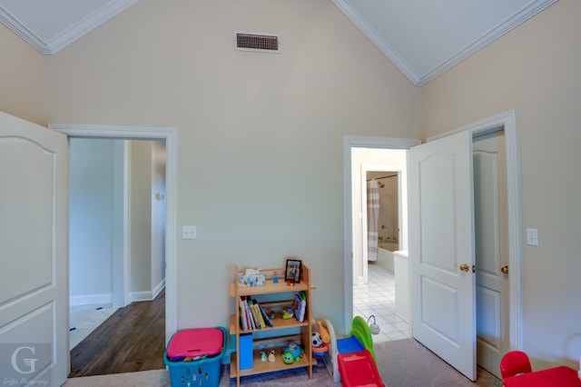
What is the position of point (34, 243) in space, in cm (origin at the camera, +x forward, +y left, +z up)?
(168, 174, -34)

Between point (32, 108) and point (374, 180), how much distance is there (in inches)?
227

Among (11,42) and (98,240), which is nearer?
(11,42)

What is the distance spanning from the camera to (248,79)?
228 centimetres

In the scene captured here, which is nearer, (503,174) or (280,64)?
(503,174)

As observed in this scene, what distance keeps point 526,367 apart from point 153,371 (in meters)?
2.65

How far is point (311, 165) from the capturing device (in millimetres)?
2354

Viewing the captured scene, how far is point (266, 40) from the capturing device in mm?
2311

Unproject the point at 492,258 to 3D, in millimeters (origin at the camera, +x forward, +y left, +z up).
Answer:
(1994, -1624, -522)

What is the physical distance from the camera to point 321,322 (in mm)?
2242

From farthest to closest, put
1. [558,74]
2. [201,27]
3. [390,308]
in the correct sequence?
1. [390,308]
2. [201,27]
3. [558,74]

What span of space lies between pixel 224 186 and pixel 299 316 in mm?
1260

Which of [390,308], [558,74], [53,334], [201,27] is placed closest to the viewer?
[558,74]

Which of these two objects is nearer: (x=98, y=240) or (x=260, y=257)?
(x=260, y=257)

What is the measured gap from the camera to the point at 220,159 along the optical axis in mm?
2205

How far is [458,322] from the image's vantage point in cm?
201

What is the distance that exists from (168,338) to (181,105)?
6.50 feet

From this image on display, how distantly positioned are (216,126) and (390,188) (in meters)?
5.10

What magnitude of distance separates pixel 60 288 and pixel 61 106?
4.75ft

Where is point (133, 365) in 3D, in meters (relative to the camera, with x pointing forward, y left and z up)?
(2.13, 1.35, -1.48)

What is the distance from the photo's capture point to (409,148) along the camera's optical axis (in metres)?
2.57

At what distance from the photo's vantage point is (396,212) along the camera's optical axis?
20.1 ft

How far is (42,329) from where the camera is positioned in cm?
174
